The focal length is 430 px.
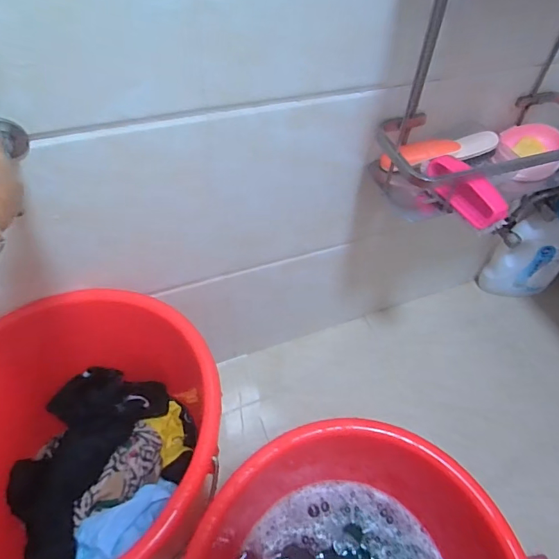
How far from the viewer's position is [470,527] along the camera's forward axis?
0.558 meters

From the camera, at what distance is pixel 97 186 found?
0.512 meters

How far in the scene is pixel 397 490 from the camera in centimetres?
64.8

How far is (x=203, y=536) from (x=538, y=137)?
69.7 centimetres

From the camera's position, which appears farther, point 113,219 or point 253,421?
point 253,421

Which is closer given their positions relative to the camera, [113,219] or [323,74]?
[323,74]

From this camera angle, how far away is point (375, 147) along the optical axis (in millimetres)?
612

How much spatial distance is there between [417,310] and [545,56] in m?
0.601

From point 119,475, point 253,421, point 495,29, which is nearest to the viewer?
point 495,29

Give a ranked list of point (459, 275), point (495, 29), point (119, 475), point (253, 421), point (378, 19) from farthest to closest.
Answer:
1. point (459, 275)
2. point (253, 421)
3. point (119, 475)
4. point (495, 29)
5. point (378, 19)

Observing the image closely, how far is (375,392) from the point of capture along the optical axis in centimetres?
98.8

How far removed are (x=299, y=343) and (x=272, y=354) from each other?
66mm

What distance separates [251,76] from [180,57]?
0.082 m

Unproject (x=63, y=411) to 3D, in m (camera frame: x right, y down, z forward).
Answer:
(-0.333, 0.202, 0.714)

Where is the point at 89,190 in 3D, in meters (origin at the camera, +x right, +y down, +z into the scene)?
(-0.219, -0.104, 0.513)

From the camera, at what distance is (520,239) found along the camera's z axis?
2.918 ft

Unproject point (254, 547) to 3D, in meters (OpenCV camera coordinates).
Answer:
(-0.030, 0.341, 0.585)

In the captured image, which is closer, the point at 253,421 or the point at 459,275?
the point at 253,421

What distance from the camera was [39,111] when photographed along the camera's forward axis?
0.429m

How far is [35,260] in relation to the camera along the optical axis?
1.871 ft

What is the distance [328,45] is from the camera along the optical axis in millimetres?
477

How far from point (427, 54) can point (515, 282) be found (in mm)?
689

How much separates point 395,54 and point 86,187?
398 mm
